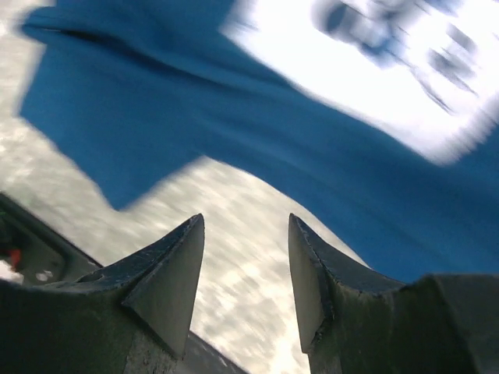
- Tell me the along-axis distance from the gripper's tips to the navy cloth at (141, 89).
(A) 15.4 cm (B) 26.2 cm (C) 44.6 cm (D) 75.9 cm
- A
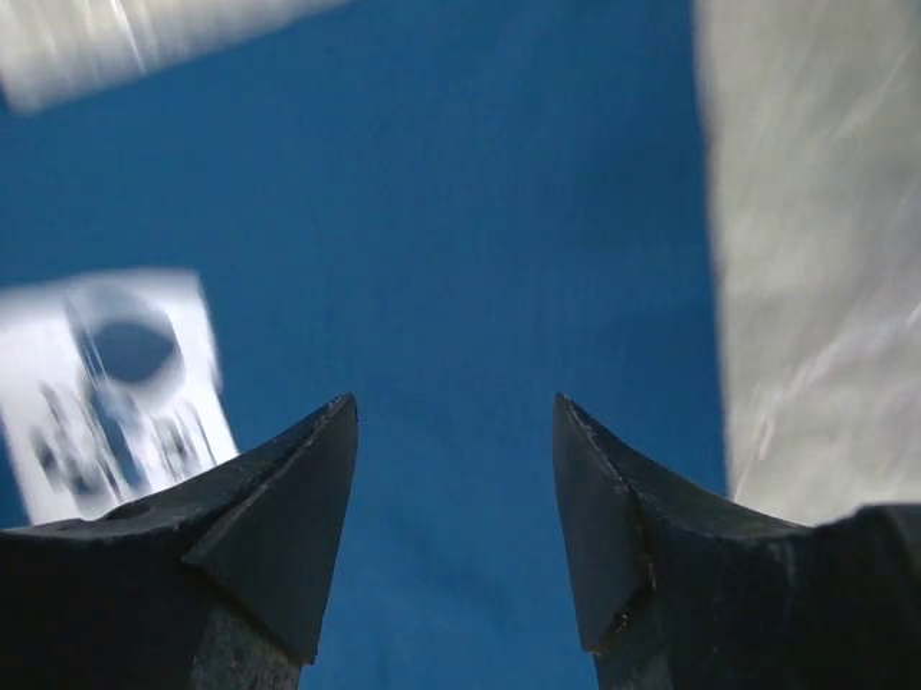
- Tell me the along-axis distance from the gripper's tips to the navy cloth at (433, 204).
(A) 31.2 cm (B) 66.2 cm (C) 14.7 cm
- C
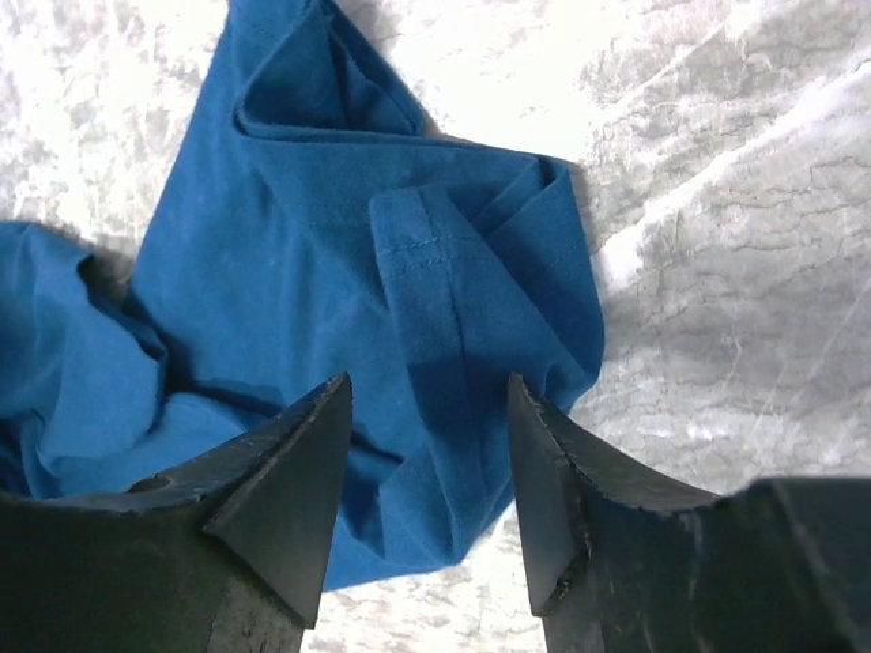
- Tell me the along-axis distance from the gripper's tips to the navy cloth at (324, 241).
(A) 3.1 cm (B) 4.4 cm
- B
